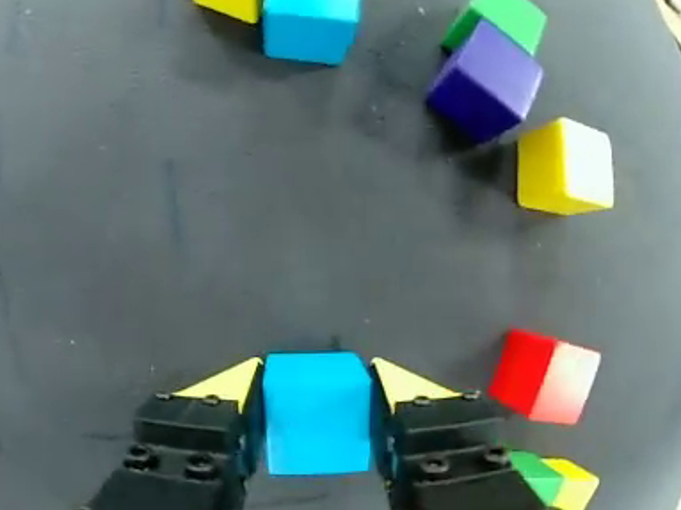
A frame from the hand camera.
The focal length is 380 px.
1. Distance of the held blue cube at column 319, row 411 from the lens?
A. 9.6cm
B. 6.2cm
A
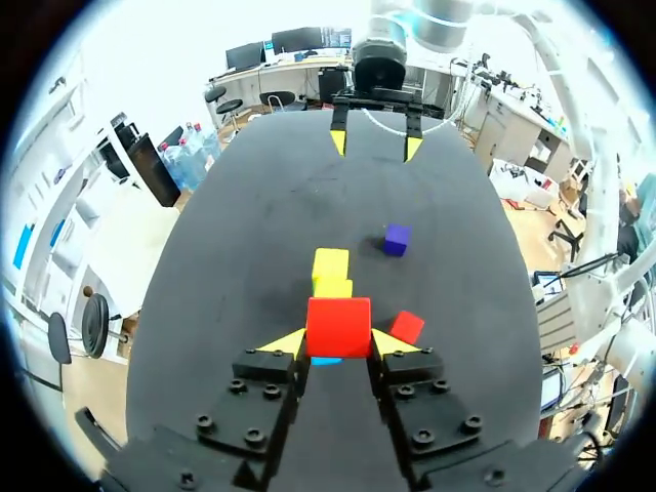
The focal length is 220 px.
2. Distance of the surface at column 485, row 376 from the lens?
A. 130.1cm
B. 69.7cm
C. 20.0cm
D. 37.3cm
C
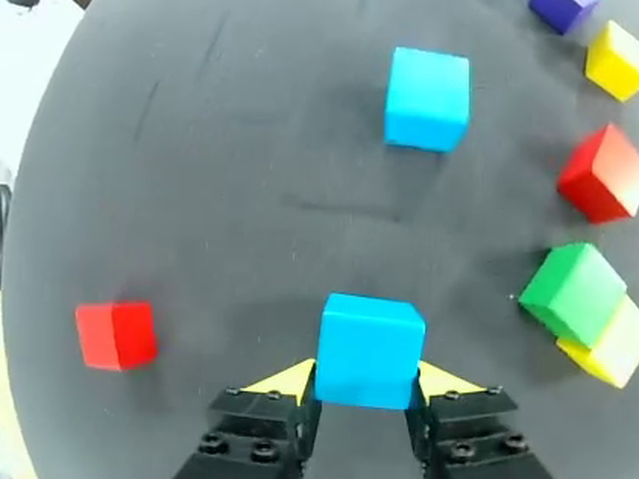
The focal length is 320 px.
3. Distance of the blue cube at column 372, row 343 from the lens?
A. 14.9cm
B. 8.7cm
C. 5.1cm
B
